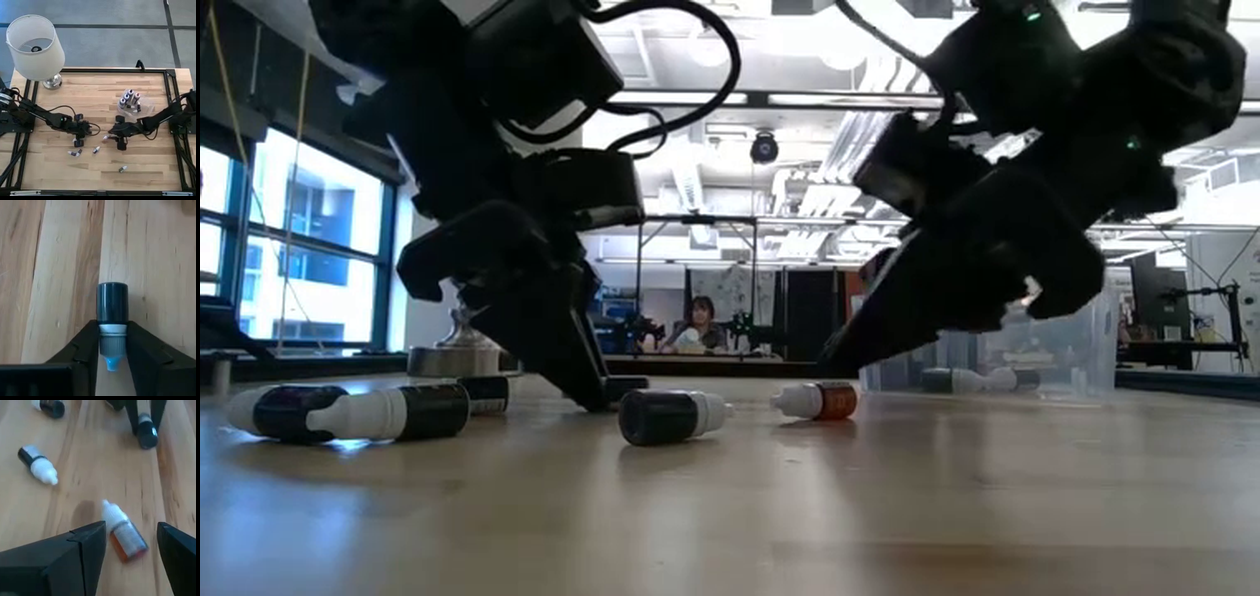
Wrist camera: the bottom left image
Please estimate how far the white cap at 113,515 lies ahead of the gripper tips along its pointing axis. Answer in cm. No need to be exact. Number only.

2

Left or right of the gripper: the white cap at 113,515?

left

